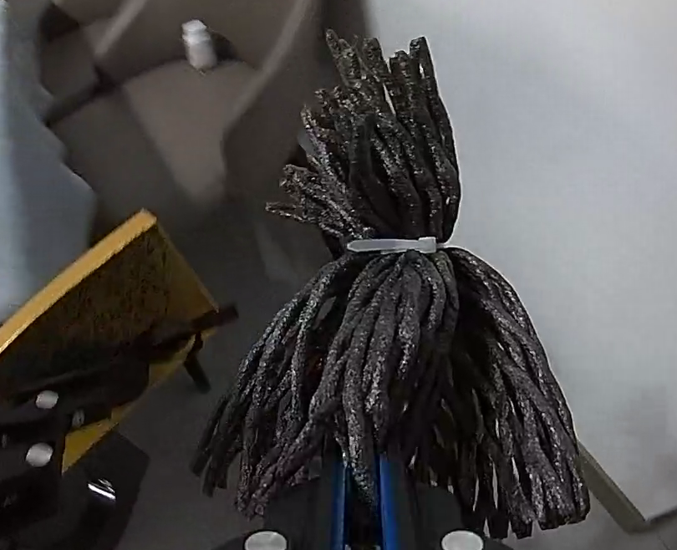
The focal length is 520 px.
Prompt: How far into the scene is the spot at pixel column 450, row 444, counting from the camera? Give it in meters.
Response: 0.119

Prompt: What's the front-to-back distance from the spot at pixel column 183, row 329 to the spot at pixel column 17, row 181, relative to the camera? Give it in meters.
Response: 0.134

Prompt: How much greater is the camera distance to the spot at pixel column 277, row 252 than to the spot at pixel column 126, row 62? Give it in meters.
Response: 0.298

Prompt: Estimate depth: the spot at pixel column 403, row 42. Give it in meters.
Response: 0.694

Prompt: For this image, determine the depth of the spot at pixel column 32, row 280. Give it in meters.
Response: 0.259

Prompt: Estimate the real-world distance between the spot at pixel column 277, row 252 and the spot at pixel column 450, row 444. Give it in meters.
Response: 1.107

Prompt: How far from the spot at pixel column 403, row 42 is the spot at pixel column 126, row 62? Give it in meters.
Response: 0.568

